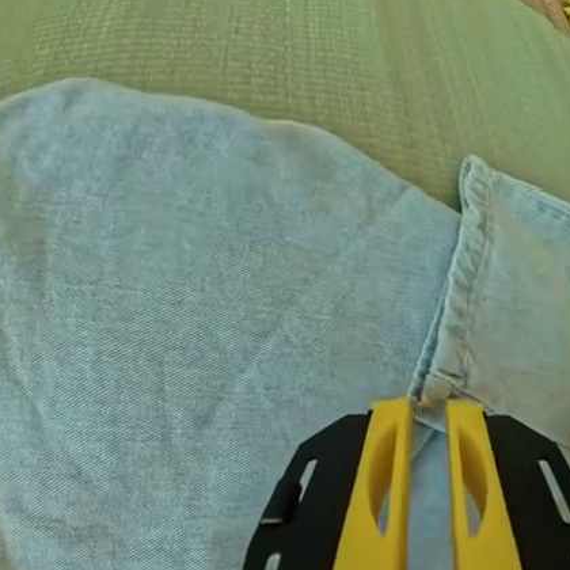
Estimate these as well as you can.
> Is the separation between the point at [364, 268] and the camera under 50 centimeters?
Yes
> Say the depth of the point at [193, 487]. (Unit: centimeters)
Around 16.7 centimeters
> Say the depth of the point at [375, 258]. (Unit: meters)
Around 0.234 meters
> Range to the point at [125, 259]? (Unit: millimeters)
Around 189 millimeters
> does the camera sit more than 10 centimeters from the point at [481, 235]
Yes
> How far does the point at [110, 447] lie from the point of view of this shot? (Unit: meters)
Around 0.163 meters
